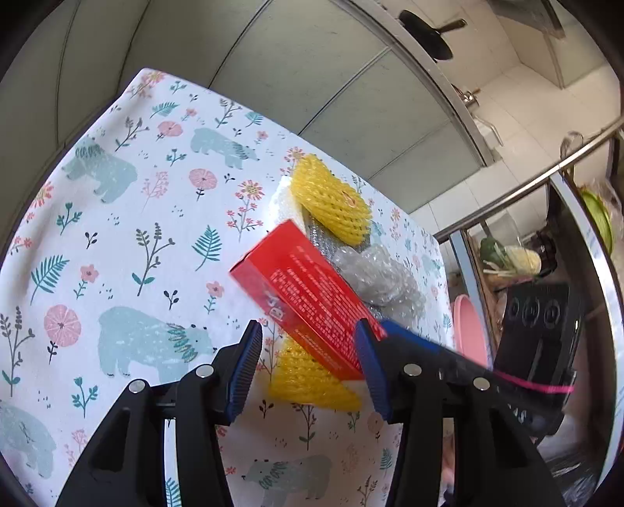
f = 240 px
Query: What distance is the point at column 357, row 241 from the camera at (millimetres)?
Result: Around 206 millimetres.
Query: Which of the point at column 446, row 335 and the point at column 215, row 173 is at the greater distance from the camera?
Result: Probably the point at column 446, row 335.
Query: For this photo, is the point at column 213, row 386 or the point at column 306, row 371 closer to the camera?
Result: The point at column 213, row 386, it seems.
